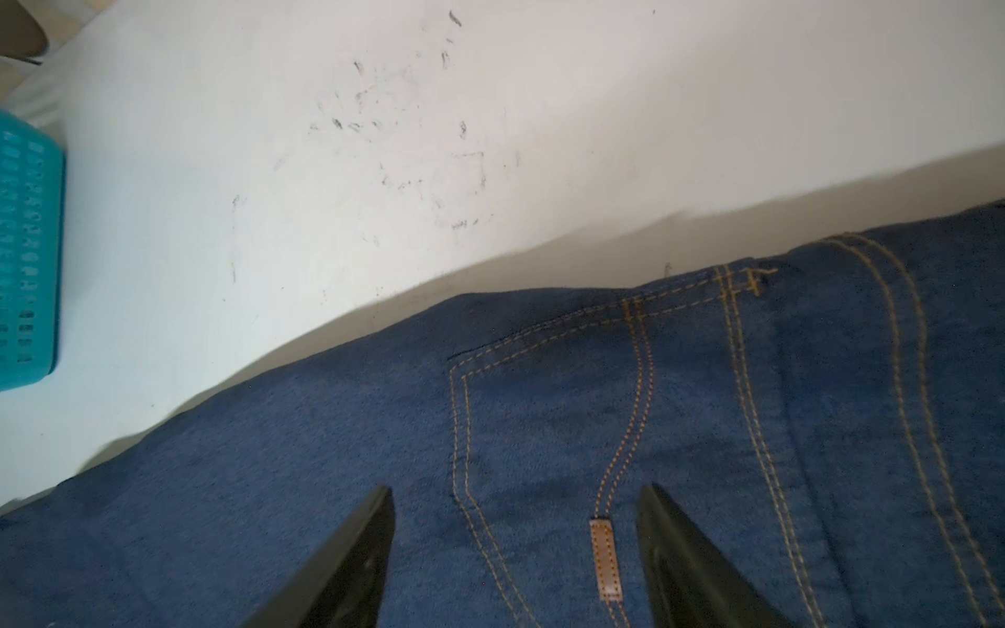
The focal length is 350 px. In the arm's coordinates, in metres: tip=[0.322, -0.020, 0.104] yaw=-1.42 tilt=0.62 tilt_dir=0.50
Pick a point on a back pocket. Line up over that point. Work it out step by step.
Back pocket: pixel (543, 407)
Spot straight below the gripper: (545, 440)
Error right in the picture ≈ -0.001 m
Error up in the picture ≈ 0.014 m
Picture right, in the arm's axes = (cos(yaw), sin(yaw)) = (cos(-1.42), sin(-1.42)) = (0.150, -0.989)
Picture up, in the arm's axes = (-sin(yaw), cos(yaw)) = (0.989, 0.150)
Move = error right * picture right + error up * picture up = -0.001 * (0.150, -0.989) + 0.014 * (0.989, 0.150) = (0.014, 0.003) m
Target = tip + move = (0.322, -0.020) + (0.014, 0.003) = (0.336, -0.017) m
Distance to move = sqrt(0.014^2 + 0.003^2) = 0.014 m
Lined up before the move (within 0.02 m)? 0.014 < 0.02, so yes
